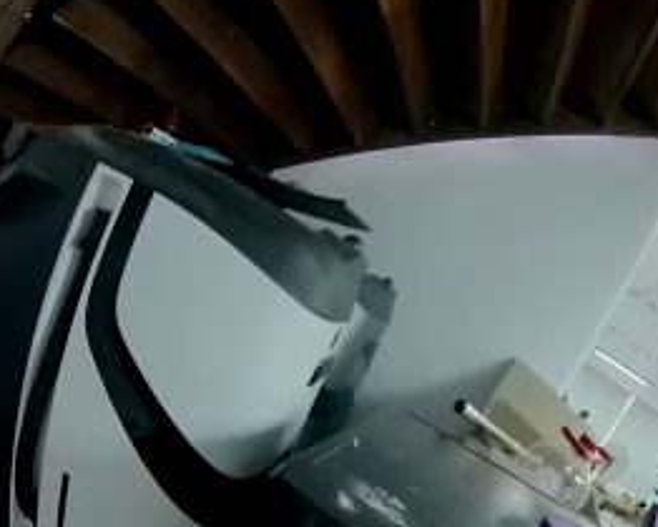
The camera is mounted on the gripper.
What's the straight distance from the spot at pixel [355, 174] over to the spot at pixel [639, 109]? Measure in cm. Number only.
134
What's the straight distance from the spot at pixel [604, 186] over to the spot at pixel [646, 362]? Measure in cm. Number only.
444
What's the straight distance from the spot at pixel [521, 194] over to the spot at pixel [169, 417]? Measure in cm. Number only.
163
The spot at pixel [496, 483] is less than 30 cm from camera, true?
no
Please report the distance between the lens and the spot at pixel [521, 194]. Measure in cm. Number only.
161
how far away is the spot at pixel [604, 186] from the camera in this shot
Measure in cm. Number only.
150
